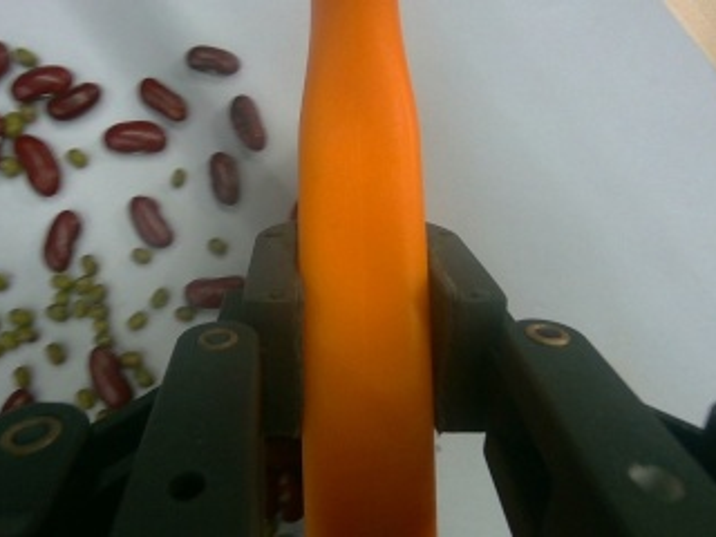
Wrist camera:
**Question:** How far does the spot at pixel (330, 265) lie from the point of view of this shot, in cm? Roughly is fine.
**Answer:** 7cm

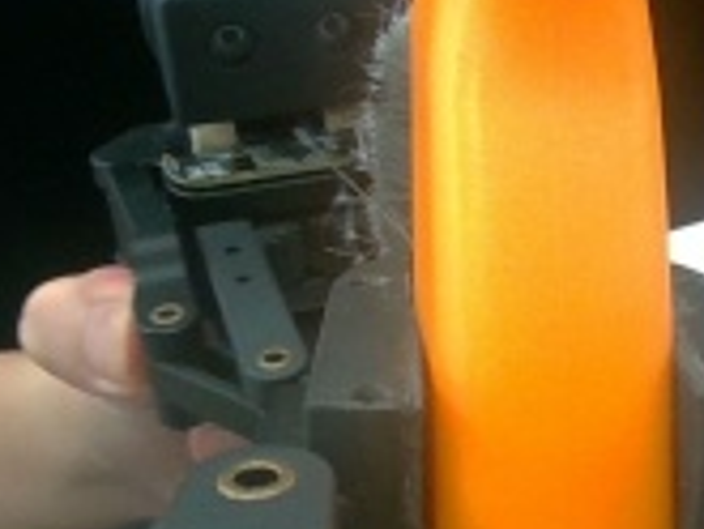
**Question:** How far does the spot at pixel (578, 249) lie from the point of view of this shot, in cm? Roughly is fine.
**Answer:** 7cm

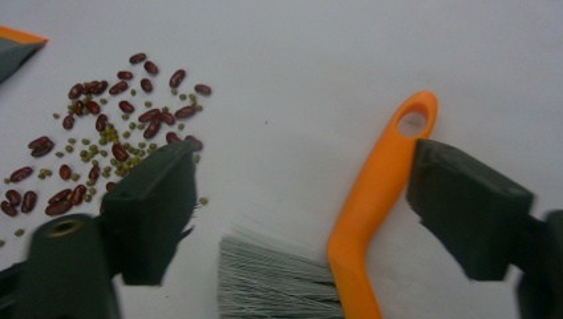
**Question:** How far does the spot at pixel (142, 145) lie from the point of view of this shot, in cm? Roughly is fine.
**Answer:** 21cm

